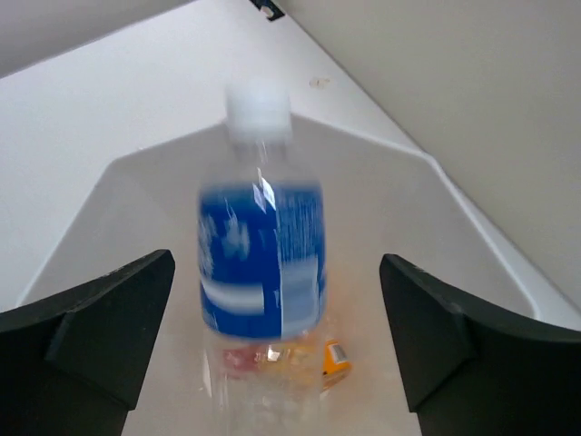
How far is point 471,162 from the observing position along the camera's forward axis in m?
0.45

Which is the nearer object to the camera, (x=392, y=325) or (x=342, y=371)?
(x=392, y=325)

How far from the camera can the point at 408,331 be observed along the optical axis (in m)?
0.12

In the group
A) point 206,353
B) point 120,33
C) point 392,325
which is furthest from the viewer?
point 120,33

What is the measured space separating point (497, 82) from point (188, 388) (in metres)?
0.46

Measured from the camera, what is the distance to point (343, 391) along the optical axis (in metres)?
0.40

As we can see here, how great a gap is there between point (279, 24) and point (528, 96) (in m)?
0.44

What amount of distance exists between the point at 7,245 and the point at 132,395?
44.5 centimetres

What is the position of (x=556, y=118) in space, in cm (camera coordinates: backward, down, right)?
(-33.3, -10.0, 25.3)

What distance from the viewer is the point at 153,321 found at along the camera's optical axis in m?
0.13

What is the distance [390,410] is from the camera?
1.284ft

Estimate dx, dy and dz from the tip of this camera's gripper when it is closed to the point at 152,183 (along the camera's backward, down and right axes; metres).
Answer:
(-0.065, -0.041, -0.077)

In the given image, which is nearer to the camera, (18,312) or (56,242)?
(18,312)

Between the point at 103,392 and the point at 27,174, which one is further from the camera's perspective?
the point at 27,174

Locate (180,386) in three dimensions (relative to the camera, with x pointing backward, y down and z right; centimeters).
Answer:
(-38.9, 18.0, -12.2)

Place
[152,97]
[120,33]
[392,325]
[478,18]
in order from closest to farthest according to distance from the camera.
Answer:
[392,325] < [478,18] < [152,97] < [120,33]

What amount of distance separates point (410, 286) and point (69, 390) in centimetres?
9.7

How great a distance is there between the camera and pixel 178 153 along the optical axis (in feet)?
0.67

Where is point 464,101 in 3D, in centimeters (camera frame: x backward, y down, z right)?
(-41.0, -14.2, 20.2)

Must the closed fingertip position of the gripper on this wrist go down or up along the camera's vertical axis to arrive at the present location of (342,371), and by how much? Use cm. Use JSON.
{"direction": "down", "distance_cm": 14.7}

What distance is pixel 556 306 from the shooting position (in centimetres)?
44.7

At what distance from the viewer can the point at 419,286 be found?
4.16 inches

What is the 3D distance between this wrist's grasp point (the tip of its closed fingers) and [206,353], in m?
0.30

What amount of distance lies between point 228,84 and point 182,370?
419 millimetres

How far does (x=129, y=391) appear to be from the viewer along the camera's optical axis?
0.366 ft

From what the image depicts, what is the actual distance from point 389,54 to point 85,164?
17.35 inches

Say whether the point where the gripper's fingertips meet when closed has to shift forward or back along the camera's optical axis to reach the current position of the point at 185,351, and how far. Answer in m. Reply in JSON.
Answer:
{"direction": "forward", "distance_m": 0.254}
